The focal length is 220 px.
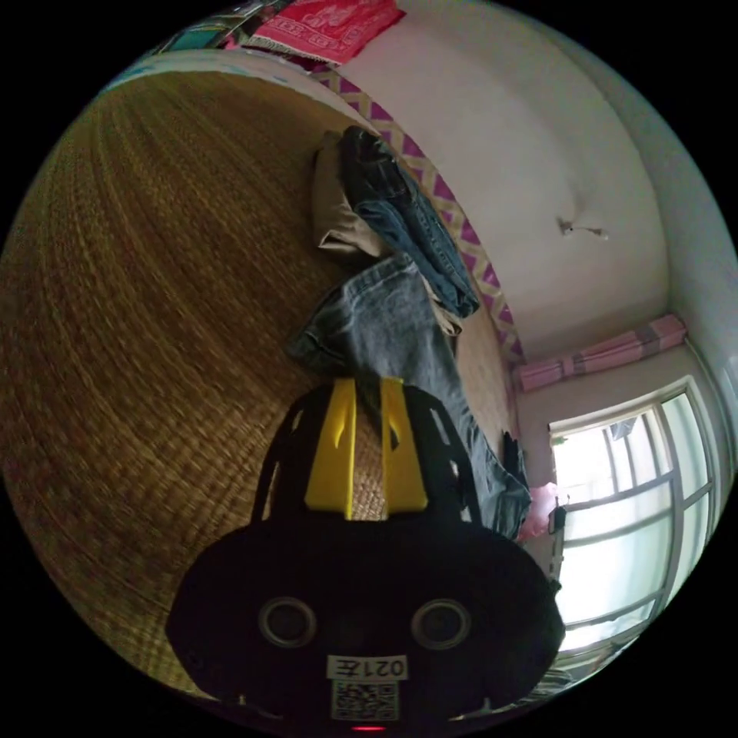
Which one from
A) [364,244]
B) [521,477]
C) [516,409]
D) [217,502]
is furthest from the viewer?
[516,409]

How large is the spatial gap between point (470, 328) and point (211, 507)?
979 millimetres

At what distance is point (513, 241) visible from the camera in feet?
4.898

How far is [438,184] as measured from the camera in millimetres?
1348

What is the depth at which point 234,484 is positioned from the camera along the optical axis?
120 millimetres

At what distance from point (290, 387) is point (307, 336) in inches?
1.86

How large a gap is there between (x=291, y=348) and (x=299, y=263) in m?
0.104

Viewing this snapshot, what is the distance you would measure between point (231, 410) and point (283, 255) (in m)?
0.163

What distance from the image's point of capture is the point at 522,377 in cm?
207.7

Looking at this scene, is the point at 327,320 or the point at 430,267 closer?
the point at 327,320

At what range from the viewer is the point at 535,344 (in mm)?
2105

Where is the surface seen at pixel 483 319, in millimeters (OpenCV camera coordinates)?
(766, -389, 1393)

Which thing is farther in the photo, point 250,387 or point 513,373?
point 513,373

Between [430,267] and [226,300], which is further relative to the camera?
[430,267]

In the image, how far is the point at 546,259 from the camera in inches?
57.47

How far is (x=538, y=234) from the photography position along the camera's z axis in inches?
52.83

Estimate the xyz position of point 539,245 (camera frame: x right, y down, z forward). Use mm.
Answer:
(1481, -1158, 1407)

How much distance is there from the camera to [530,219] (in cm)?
128.2

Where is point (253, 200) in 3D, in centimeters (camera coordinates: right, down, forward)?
(-13.7, -19.7, 17.5)

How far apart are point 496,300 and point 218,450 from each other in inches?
94.97

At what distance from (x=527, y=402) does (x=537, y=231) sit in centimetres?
172.4

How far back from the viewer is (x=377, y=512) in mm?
211

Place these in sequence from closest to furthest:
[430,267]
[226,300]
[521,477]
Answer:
[226,300], [430,267], [521,477]
